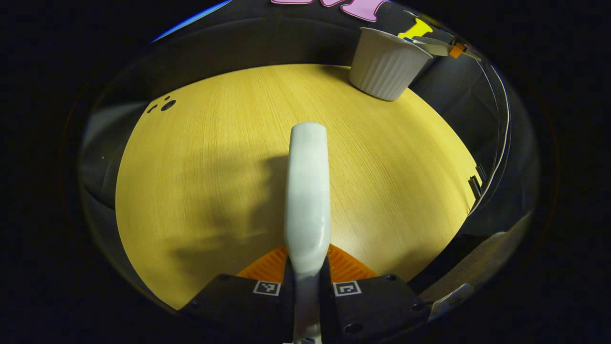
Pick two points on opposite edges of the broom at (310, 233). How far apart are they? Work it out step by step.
Actual span ≈ 3.4 cm
Edge pixels: (284, 233), (331, 233)
Apparent span = 331 − 284 = 47 px
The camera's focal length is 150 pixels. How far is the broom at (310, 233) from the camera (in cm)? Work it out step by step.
Depth = focal length × actual span / apparent span = 150 × 3.4 / 47 = 10.9 cm
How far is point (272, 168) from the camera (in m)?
0.214
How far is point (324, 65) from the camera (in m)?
0.413
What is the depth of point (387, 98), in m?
0.340
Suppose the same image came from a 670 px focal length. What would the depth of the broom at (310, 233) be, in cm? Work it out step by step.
Depth = focal length × actual span / apparent span = 670 × 3.4 / 47 = 48.5 cm
